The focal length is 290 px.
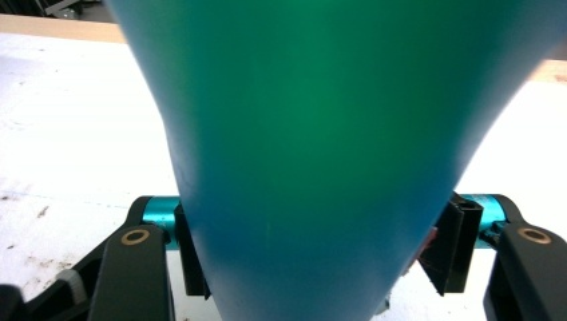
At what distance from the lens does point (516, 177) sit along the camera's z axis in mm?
202

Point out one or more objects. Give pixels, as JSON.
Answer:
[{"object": "bottle", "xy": [314, 134]}]

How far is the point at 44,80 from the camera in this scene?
28.0cm

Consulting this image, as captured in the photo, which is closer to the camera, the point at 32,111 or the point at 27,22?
the point at 32,111

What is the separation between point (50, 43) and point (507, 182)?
469 millimetres

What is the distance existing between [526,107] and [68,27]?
0.538 m

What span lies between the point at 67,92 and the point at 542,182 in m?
0.391

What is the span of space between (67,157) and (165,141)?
69 mm

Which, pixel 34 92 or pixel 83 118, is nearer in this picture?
pixel 83 118

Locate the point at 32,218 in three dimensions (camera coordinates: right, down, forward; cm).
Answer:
(-15.3, 3.5, 17.6)

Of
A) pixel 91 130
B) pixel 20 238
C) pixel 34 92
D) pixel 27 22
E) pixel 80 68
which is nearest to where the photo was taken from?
pixel 20 238

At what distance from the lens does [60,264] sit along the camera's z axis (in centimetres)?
15.7

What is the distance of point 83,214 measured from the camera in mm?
178

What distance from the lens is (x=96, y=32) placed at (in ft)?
1.232

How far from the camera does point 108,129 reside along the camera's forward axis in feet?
0.762

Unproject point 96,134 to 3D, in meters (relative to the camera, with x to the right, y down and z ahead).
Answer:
(-0.147, -0.021, 0.228)

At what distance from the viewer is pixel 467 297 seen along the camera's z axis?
0.484 feet

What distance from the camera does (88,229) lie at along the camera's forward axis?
171 millimetres
